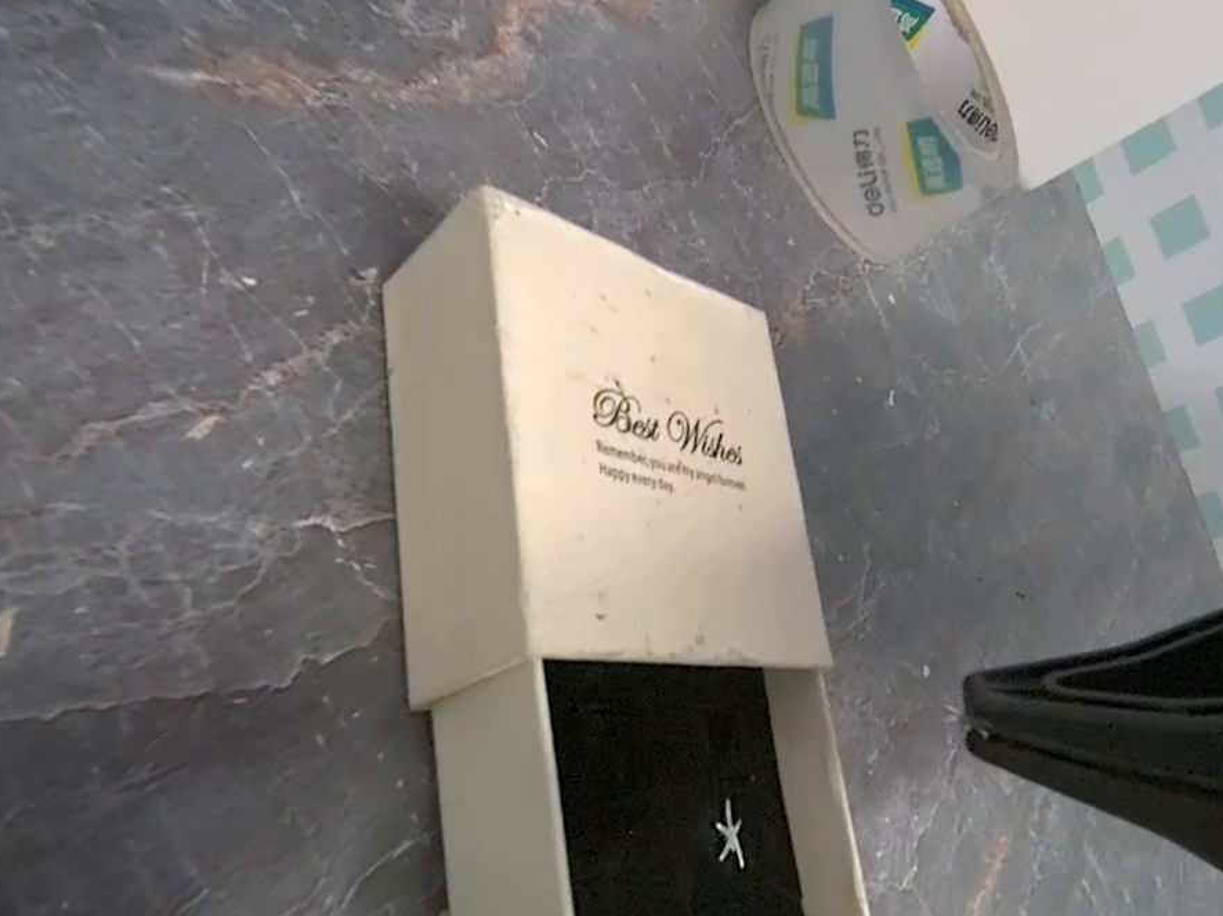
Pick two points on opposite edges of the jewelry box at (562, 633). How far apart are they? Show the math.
Actual span ≈ 8.3 cm
Edges: (406, 657), (818, 594)
Apparent span = sqrt((818 - 406)^2 + (657 - 594)^2) = 417 px
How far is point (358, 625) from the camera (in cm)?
15.8
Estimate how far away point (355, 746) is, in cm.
15.1
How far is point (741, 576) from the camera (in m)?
0.18
